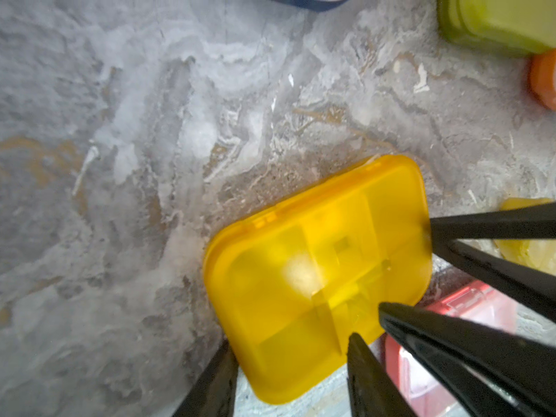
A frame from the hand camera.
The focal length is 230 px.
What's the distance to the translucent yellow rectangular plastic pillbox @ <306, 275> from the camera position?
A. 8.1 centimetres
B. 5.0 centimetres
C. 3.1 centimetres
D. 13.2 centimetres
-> A
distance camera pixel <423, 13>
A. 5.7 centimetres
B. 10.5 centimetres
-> B
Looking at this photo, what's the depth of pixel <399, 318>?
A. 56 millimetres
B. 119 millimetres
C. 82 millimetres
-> C
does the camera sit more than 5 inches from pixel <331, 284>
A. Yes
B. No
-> B
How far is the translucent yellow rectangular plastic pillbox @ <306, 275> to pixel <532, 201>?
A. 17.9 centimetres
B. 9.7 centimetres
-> A
